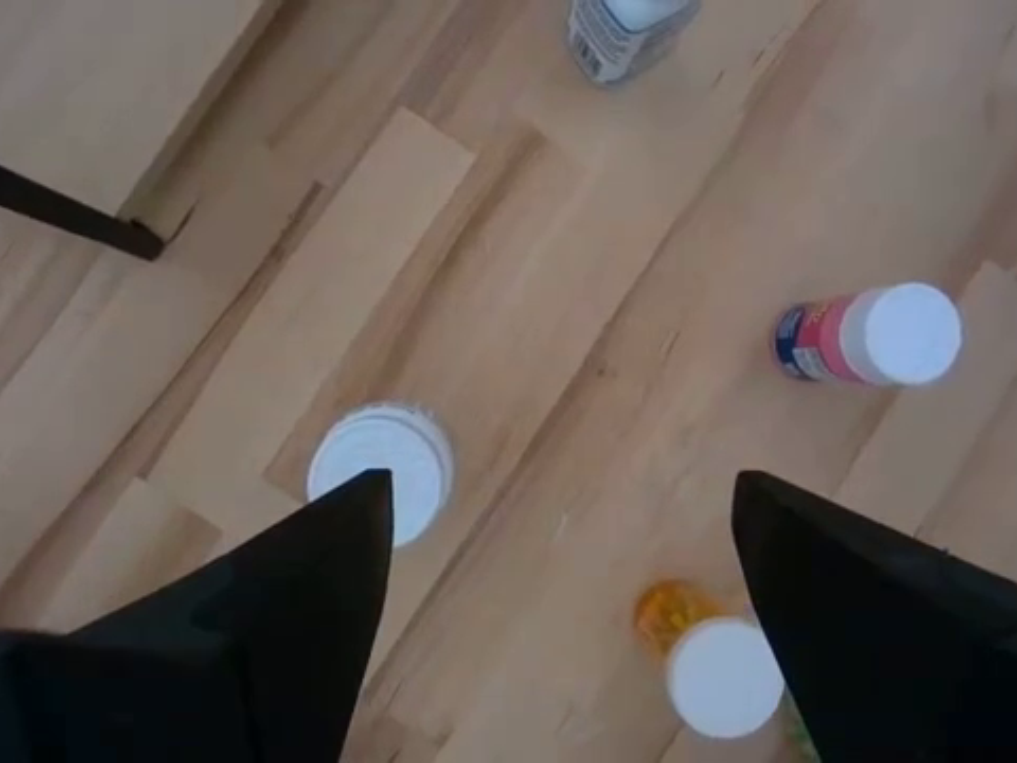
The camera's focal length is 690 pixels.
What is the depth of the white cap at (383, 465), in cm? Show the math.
Actual size ~ 4.4 cm
Endpoints: (326, 434), (445, 499)
Apparent size = sqrt((445 - 326)**2 + (499 - 434)**2) = 136 px
Distance = focal length * actual size / apparent size = 690 * 4.4 / 136 = 22.3 cm
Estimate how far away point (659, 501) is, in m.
0.328
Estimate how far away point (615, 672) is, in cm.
32.8
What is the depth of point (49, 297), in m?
0.300
